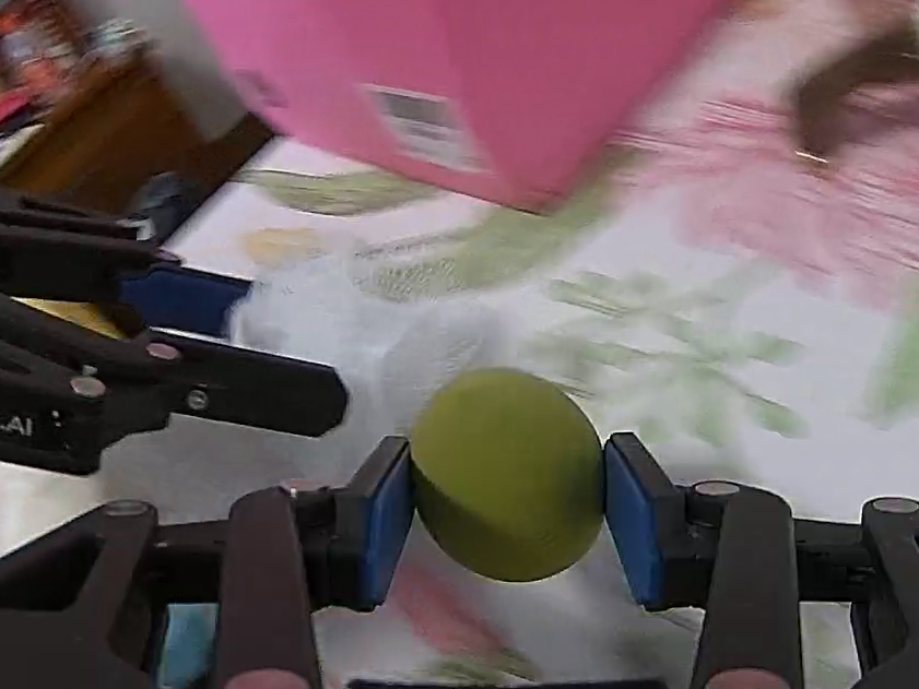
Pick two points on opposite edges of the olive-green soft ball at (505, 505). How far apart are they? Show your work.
Physical size ≈ 3.7 cm
Endpoints: (505, 369), (505, 580)
Apparent size = 580 - 369 = 211 px
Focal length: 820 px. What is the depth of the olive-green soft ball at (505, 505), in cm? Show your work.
Depth = focal length * physical size / apparent size = 820 * 3.7 / 211 = 14.4 cm
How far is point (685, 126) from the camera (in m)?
0.31
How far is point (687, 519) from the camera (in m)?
0.10
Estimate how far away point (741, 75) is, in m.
0.32
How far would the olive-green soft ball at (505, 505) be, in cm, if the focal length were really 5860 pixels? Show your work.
Depth = focal length * physical size / apparent size = 5860 * 3.7 / 211 = 102.8 cm
